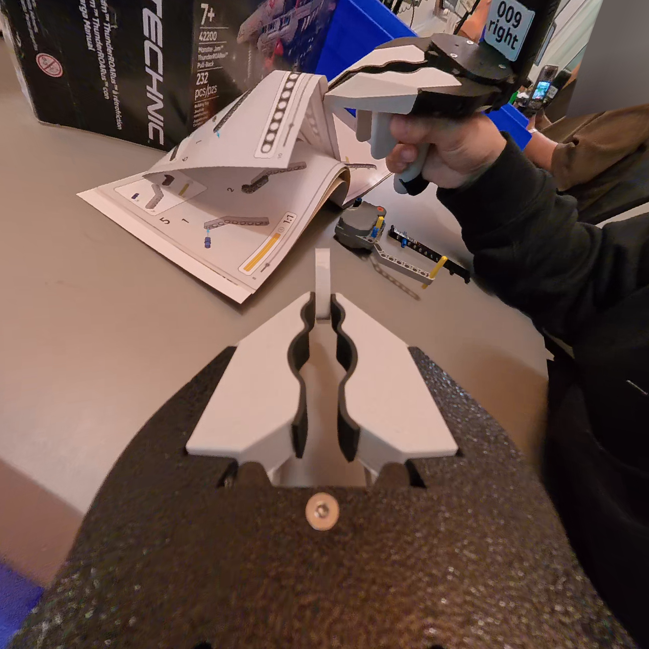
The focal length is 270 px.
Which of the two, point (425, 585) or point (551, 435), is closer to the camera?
point (425, 585)

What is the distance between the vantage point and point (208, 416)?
0.072 m

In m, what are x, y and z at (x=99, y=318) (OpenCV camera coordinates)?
(-0.119, -0.003, 0.144)

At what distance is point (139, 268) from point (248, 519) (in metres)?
0.170

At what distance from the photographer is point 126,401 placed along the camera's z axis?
13.2 cm

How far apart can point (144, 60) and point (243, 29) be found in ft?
0.262

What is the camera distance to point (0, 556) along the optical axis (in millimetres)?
95

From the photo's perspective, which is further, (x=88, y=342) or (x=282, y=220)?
(x=282, y=220)

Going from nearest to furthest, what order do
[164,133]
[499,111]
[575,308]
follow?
[164,133], [575,308], [499,111]

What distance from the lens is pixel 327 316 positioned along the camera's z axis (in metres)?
0.143

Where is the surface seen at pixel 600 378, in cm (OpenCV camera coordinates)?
(25.3, 5.0, 25.0)

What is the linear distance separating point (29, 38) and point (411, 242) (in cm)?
31.9

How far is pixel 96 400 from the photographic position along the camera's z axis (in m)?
0.127

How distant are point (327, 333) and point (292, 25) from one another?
0.292 meters

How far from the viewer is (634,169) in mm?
826

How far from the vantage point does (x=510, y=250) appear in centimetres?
30.0

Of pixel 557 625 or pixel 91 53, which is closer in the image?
pixel 557 625

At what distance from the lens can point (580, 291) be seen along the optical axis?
309 millimetres

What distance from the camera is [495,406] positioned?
0.248 m

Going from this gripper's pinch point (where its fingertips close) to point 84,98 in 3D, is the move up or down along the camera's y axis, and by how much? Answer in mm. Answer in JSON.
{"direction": "up", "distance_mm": 136}

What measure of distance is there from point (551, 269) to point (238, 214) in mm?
333

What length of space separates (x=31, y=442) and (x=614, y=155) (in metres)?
1.265

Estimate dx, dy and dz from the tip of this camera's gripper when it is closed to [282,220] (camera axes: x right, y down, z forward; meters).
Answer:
(-0.034, -0.071, 0.070)

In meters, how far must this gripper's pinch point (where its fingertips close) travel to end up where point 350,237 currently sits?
0.123

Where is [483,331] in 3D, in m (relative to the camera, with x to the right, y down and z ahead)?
(0.176, 0.007, 0.301)

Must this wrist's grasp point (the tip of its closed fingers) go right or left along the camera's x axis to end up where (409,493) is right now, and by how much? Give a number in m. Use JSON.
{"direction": "right", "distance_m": 0.016}

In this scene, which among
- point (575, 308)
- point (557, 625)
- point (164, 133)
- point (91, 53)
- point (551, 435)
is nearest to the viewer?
point (557, 625)
